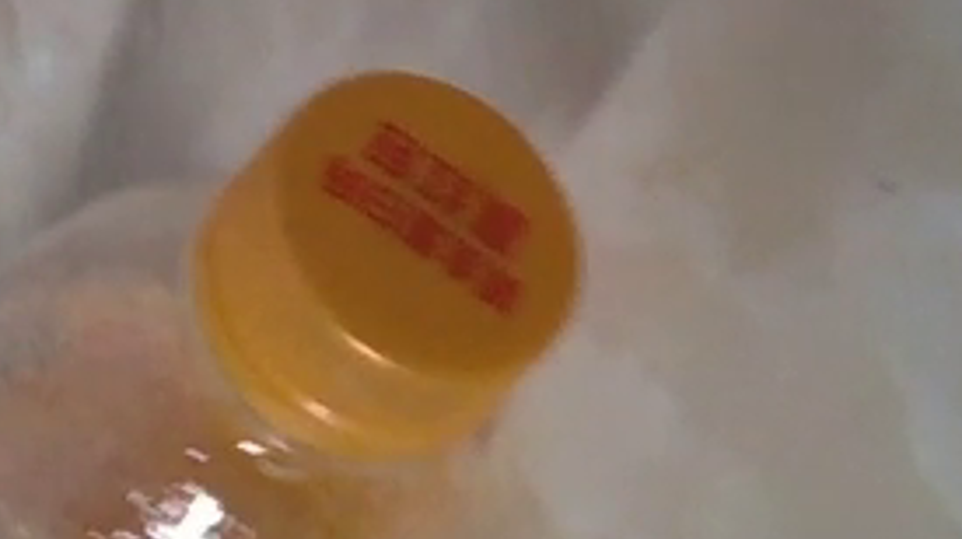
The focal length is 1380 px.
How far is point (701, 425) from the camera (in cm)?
13.8
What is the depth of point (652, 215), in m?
0.137
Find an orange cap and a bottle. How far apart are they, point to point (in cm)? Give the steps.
Orange cap: pixel (386, 260), depth ≈ 10.9 cm
Bottle: pixel (169, 428), depth ≈ 13.1 cm
Gap in the image plane ≈ 2.7 cm
Depth gap = 13.1 - 10.9 = 2.2 cm
Straight-line distance = √(gap in the image plane² + depth gap²) = √(2.7² + 2.2²) = 3.5 cm
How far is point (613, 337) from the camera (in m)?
0.145
